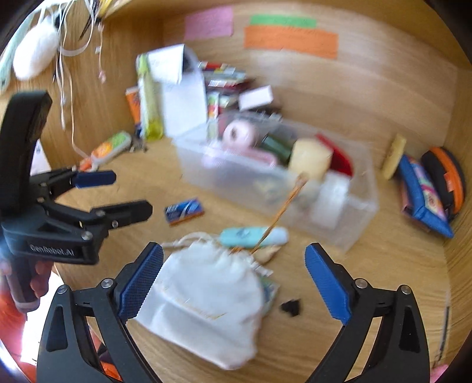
Suppose scene points in front of the lens get negative z values. Which object's z is the minimum of the two, the blue packet at (x=184, y=210) or the white drawstring pouch? Return JSON. -> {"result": "the blue packet"}
Suppose a person claims the blue packet at (x=184, y=210) is farther from the lens than the white drawstring pouch. Is that person wrong or right? Return JSON. -> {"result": "right"}
